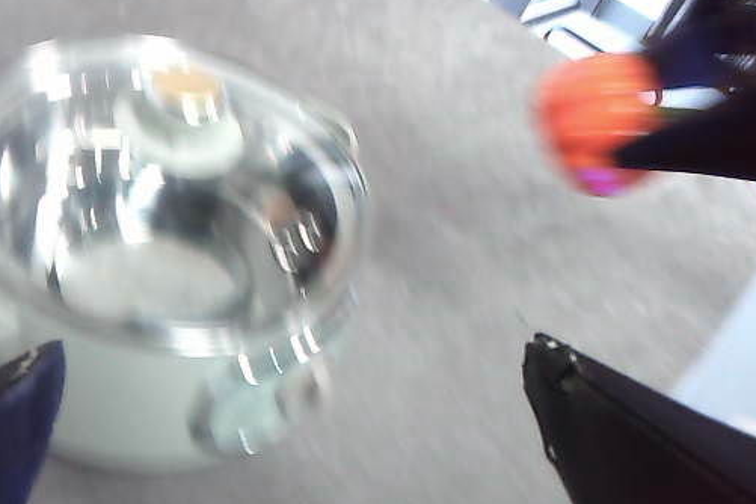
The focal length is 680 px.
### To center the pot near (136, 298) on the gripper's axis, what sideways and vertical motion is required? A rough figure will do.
Left by 11 cm; down by 15 cm

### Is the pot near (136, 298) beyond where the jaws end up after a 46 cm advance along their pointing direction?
No

